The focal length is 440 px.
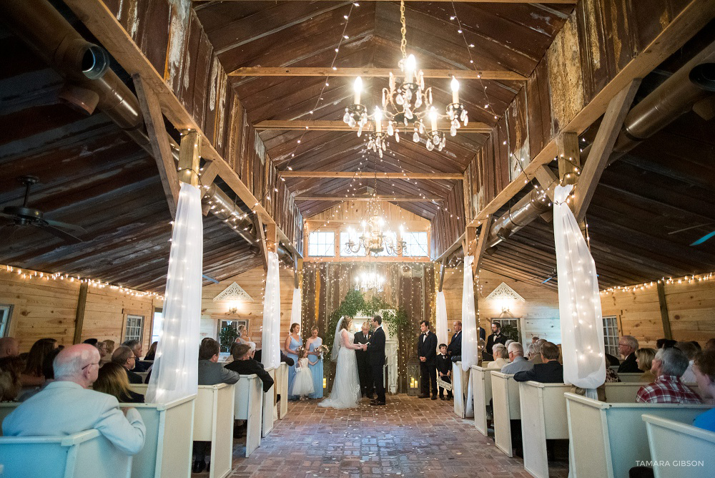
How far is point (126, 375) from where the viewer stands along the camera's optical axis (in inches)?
133

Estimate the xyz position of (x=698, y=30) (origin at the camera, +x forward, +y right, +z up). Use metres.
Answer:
(3.08, 2.36, 1.44)

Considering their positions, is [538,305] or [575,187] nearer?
[575,187]

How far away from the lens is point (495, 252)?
11.2 m

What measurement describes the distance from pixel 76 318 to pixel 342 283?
6.32 metres

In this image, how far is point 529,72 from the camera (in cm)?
549

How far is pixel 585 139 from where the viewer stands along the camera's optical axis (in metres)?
4.89

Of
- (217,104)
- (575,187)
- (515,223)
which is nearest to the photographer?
(575,187)

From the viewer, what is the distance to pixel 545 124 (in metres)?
5.11

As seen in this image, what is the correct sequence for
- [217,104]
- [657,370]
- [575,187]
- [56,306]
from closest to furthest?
[657,370], [575,187], [217,104], [56,306]

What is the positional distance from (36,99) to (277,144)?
445 centimetres

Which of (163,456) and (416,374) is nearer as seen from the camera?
(163,456)

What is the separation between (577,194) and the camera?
432 centimetres

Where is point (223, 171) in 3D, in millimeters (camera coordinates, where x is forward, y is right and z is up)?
(5766, -1739, 876)

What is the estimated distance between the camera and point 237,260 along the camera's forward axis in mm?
12180

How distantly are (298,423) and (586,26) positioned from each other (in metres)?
6.56

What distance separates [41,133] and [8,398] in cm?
241

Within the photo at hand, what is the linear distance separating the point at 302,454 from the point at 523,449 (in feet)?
8.32

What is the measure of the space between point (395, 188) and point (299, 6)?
24.4ft

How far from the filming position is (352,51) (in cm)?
621

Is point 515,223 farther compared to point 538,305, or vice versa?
point 538,305

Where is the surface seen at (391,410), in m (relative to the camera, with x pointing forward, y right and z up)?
(8.49, 0.65, -3.27)

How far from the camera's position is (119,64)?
147 inches
